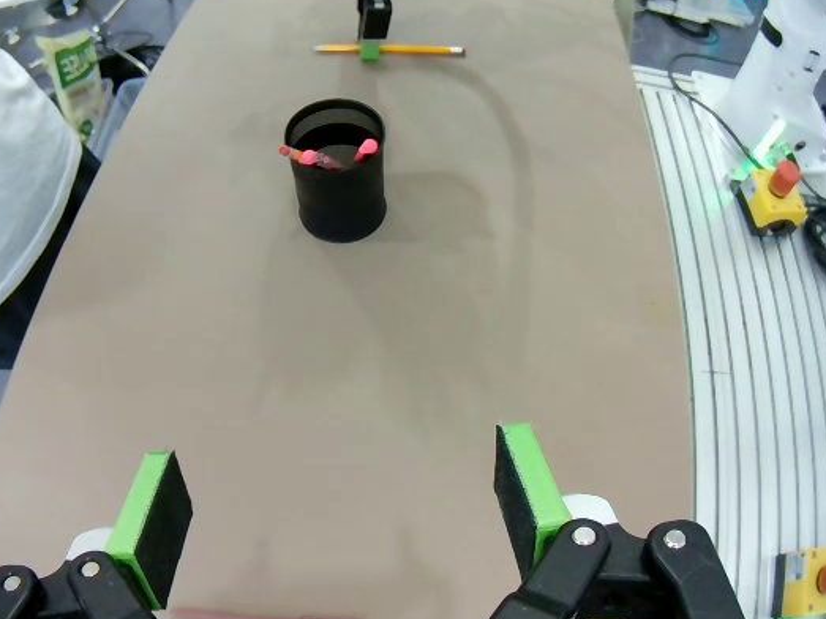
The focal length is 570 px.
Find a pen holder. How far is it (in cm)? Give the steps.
Pixel: (340, 202)
Endpoints: (334, 100), (337, 242)
Span in pixels = √((337 − 334)² + (242 − 100)²) = 142 px
Real span ≈ 12.6 cm
Distance = focal length × real span ÷ span in pixels = 570 × 12.6 ÷ 142 = 50.6 cm
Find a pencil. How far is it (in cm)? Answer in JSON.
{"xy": [319, 48], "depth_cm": 65.8}
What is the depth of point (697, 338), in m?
0.578
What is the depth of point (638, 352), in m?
0.442
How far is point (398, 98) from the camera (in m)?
0.607
